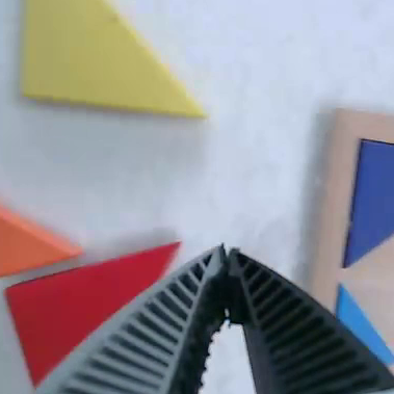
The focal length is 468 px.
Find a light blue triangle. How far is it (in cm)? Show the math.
Position in the image: (363, 325)
Opposite edges: (337, 295), (389, 365)
Span in the image = √((389 - 337)² + (365 - 295)²) = 87 px
True span ≈ 3.3 cm
Depth = focal length · true span / span in the image = 468 · 3.3 / 87 = 17.8 cm
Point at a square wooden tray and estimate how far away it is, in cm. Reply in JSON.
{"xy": [337, 198], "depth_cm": 17.5}
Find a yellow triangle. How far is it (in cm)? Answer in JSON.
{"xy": [86, 46], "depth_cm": 17.7}
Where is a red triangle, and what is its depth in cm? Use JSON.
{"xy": [76, 305], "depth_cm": 17.6}
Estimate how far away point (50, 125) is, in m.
0.184
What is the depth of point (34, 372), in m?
0.176
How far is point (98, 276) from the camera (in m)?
0.176
